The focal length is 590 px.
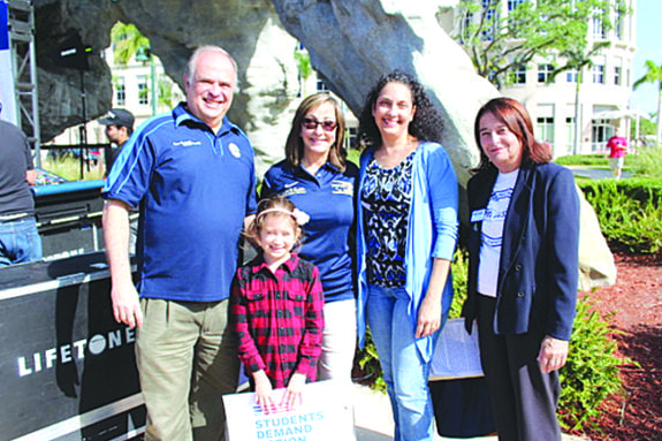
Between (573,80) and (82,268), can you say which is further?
(573,80)

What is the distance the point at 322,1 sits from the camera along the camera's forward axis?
6.76m

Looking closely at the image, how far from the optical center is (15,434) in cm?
266

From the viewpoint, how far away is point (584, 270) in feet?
14.8

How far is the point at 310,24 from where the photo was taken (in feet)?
22.6

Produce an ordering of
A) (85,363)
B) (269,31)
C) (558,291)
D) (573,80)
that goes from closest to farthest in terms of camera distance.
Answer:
(558,291) < (85,363) < (269,31) < (573,80)

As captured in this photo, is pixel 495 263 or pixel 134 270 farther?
pixel 134 270

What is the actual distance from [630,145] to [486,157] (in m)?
48.0

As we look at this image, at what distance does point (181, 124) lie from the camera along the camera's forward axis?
259 cm

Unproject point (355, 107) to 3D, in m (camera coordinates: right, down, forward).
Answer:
(0.27, -1.28, 6.65)

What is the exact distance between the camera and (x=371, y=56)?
239 inches

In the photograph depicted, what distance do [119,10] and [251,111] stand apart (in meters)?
4.08

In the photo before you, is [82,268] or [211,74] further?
[82,268]

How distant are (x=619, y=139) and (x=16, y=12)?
14.9 m

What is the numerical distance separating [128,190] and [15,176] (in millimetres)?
2598

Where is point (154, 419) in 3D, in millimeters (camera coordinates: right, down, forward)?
(-766, 867, 2557)

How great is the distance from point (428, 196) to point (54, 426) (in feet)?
6.82

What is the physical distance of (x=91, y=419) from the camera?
9.73 feet

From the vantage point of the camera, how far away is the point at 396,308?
9.01ft

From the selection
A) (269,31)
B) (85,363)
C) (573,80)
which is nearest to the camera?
(85,363)

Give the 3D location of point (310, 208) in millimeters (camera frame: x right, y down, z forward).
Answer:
(-96, -53, 2719)

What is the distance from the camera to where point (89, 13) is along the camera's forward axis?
13.8m

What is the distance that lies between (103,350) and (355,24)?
4443mm
